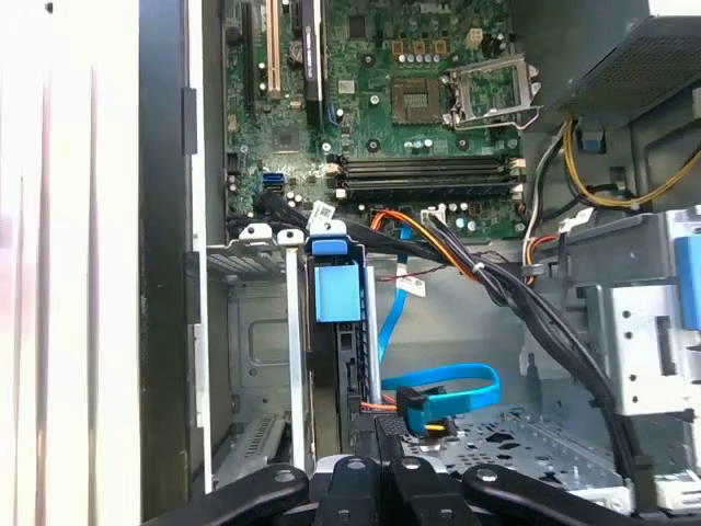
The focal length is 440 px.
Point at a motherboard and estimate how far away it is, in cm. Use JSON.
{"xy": [368, 106], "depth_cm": 36.2}
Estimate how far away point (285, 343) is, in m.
0.35
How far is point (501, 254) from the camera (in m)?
0.37
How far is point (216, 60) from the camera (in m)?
0.33
